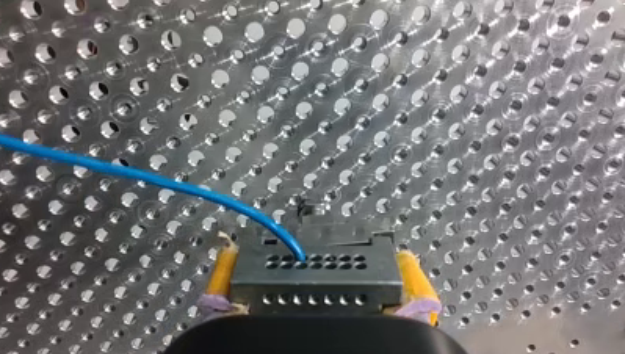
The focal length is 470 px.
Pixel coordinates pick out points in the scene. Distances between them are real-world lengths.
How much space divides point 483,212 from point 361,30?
0.126 meters

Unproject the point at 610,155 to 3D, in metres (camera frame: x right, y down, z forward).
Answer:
(0.166, -0.012, 0.266)

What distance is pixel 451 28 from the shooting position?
23.4 cm

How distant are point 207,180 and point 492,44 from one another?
0.163 metres

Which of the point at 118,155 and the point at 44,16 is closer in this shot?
the point at 44,16

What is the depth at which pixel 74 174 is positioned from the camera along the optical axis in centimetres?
25.2

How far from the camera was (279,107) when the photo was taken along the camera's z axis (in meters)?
0.245

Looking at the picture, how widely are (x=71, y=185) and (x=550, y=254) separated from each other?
28.2 centimetres

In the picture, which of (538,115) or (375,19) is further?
(538,115)

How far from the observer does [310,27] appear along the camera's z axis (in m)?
0.230

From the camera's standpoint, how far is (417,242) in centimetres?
28.0

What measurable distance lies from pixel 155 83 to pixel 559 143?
0.216 m

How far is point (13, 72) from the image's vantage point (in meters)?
0.231

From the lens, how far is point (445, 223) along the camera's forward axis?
0.276 meters

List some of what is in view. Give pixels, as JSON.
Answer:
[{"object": "blue cable", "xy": [132, 174]}]

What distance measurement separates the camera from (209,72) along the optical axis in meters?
0.236

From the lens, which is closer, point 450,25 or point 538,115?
point 450,25

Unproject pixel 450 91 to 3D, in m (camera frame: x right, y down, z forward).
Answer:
(0.071, -0.044, 0.246)
